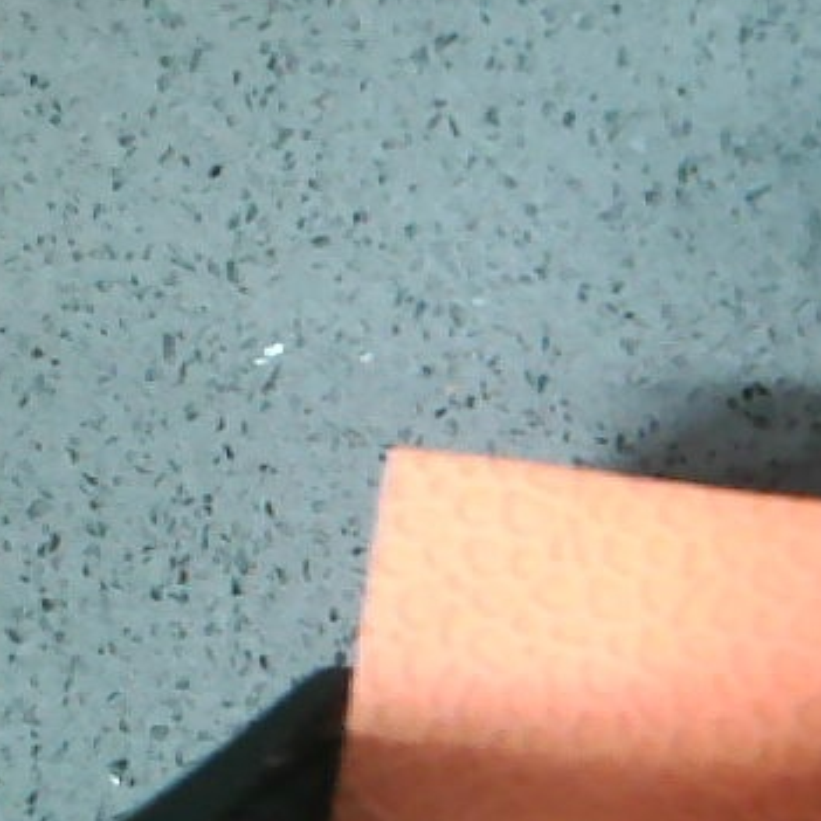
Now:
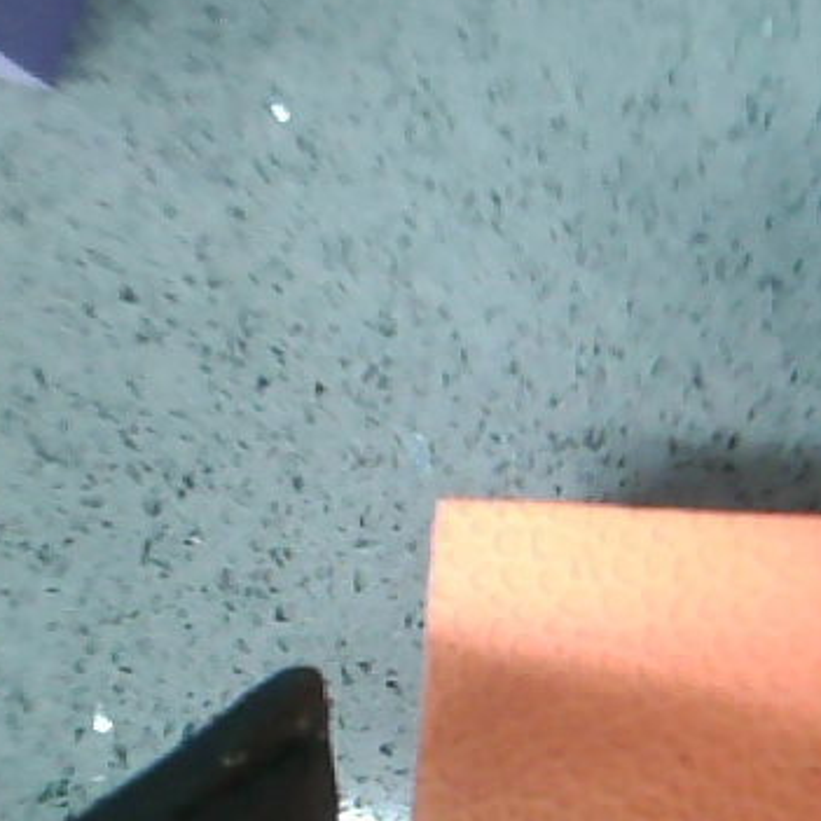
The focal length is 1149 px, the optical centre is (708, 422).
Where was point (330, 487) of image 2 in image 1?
out of view
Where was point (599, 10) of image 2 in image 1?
out of view
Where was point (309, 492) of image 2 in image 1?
out of view
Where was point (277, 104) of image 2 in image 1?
out of view
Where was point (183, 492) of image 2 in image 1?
out of view
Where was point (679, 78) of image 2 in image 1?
out of view
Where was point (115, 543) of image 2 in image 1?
out of view
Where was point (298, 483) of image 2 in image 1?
out of view
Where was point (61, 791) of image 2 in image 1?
out of view
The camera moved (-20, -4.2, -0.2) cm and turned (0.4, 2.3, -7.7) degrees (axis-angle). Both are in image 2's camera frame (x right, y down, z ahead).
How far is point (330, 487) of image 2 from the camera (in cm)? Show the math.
In image 1: out of view, so can't triangulate
Depth ≈ 20.2 cm
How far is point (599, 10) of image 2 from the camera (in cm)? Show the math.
In image 1: out of view, so can't triangulate
Depth ≈ 21.2 cm
